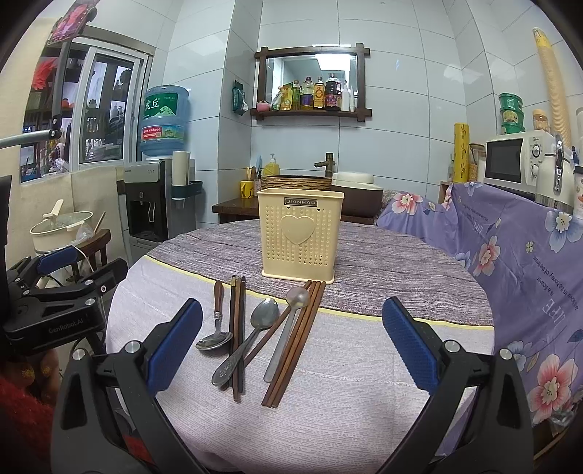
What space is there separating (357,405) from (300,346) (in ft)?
0.33

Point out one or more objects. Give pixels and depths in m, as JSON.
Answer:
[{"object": "holder", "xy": [301, 237], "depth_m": 0.369}, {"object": "wood-handled spoon", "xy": [216, 325], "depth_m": 0.269}, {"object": "metal spoon", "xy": [251, 335], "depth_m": 0.247}, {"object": "table", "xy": [346, 419], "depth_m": 0.141}, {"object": "pale spoon", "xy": [290, 325], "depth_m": 0.279}]

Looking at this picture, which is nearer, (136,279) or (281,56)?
(136,279)

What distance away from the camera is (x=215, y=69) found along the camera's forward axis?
93.9cm

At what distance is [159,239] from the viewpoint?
1005mm

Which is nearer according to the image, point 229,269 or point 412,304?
point 412,304

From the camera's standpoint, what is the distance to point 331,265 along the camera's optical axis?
0.38 metres

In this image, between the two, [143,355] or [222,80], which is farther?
[222,80]

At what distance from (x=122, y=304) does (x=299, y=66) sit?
1593 millimetres

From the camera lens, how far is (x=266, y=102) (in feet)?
4.32

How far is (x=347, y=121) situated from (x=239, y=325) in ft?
4.40

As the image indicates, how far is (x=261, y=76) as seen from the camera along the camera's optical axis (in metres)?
1.25

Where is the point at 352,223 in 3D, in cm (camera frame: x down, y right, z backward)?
(-4.2, 21.5, -78.0)

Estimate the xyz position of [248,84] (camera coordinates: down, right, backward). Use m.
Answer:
(-1.000, -0.287, -1.223)

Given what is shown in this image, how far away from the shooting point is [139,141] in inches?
40.16

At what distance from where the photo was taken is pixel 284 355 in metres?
0.22

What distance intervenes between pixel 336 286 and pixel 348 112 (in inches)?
45.16

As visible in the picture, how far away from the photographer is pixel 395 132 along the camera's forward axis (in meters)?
1.18
